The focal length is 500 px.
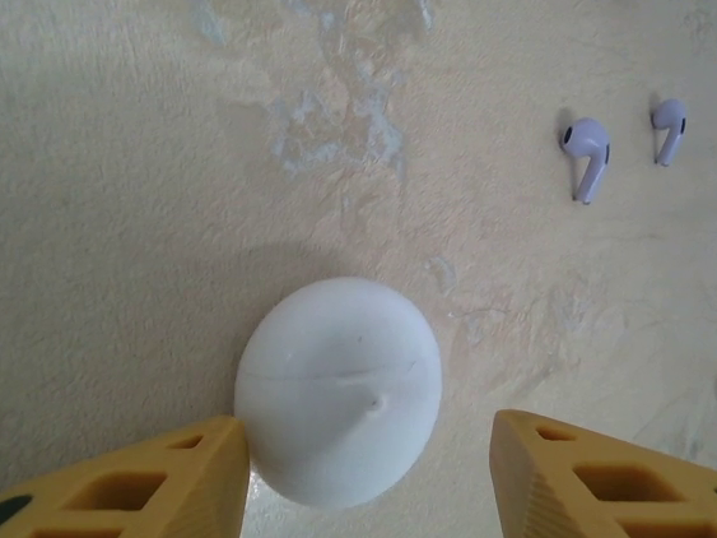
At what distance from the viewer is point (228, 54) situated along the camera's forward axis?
0.353 feet

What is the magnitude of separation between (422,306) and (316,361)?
0.055m

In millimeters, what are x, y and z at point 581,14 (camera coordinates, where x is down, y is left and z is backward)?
(-108, -94, -206)

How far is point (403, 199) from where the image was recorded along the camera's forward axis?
0.462 ft

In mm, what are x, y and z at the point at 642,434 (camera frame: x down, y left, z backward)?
(81, -139, -243)

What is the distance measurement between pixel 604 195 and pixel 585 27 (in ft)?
0.238

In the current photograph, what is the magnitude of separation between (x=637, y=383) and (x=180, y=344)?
0.731ft

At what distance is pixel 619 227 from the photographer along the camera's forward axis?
22.8cm

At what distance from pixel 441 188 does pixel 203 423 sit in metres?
0.097

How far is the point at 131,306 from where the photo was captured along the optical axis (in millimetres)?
96

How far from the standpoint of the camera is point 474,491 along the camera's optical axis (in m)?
0.160

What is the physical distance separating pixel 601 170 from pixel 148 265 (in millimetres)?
171

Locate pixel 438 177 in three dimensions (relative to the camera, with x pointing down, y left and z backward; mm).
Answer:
(-28, -24, -150)

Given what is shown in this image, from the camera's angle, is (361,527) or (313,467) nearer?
(313,467)

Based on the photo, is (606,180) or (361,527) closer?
(361,527)

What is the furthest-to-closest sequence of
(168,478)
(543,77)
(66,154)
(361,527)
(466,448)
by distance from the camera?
(543,77) > (466,448) > (361,527) > (66,154) > (168,478)

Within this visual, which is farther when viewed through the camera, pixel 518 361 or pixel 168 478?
pixel 518 361

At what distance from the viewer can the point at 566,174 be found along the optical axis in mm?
197

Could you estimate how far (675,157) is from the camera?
274mm

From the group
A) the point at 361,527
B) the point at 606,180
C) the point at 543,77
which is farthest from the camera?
the point at 606,180

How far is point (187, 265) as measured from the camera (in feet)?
0.336

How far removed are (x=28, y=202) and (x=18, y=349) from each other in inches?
0.99

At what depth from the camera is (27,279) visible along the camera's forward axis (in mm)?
85
